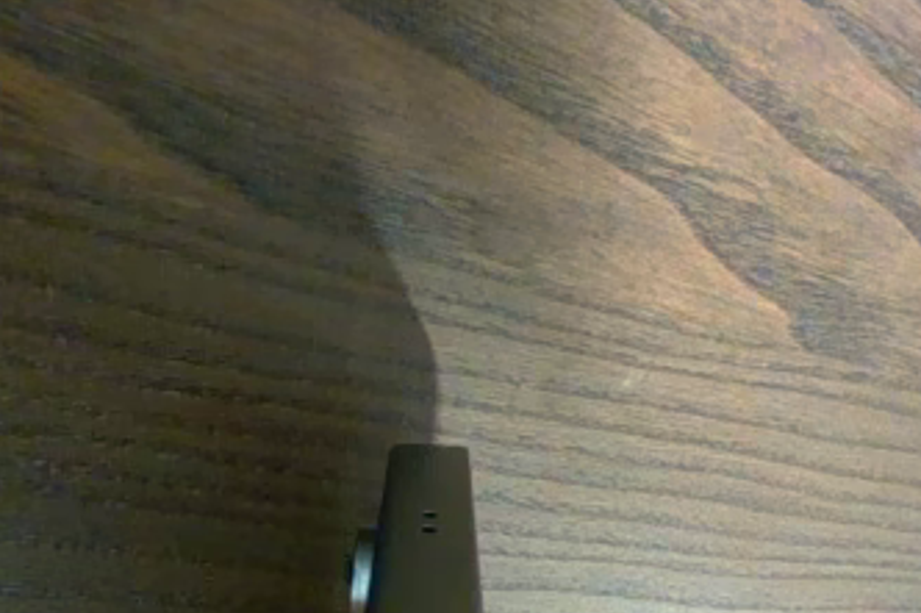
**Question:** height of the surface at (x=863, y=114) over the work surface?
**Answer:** 0.0 centimetres

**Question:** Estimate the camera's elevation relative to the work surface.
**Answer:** 8.4 centimetres

